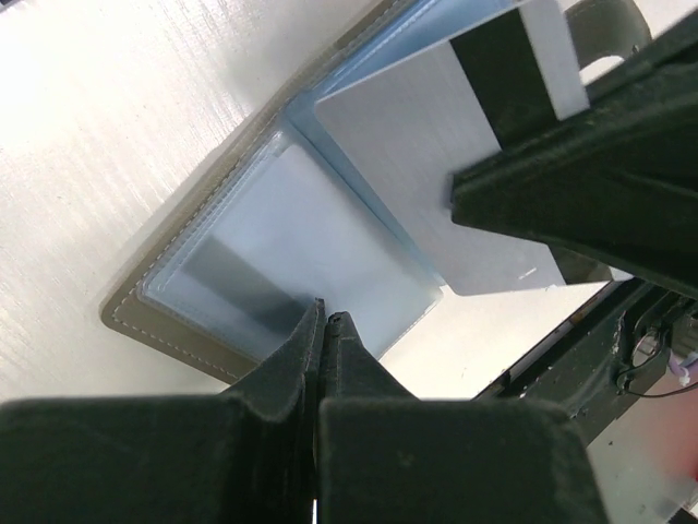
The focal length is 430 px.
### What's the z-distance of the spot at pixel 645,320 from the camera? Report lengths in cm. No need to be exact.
30

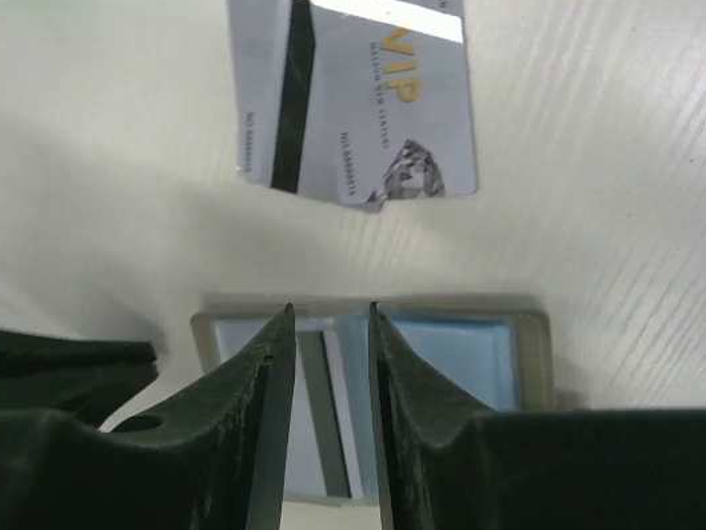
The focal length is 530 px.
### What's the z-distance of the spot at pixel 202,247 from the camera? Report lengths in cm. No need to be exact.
25

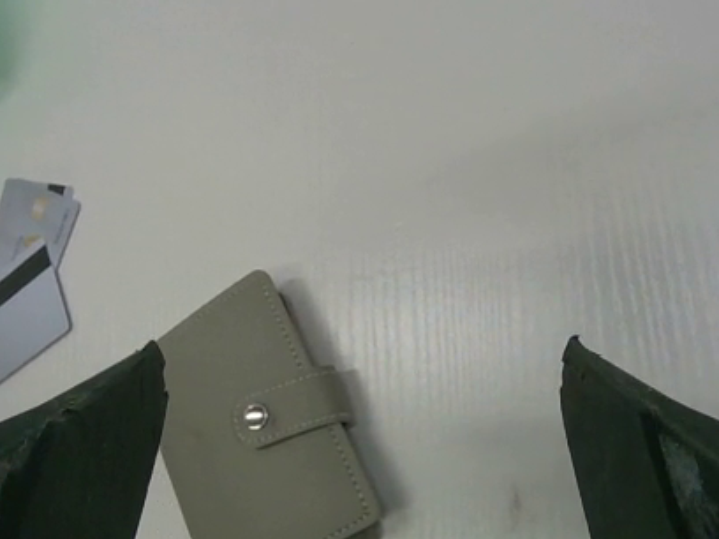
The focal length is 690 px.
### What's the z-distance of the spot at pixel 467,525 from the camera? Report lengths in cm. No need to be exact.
23

